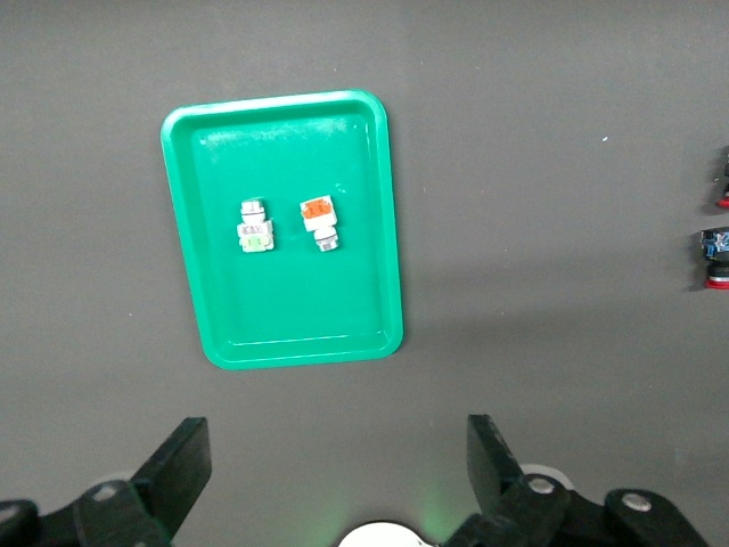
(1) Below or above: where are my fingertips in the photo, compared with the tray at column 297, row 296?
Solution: Below
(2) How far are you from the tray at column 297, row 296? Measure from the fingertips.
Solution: Roughly 0.430 m
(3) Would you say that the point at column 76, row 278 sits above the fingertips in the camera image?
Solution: Yes
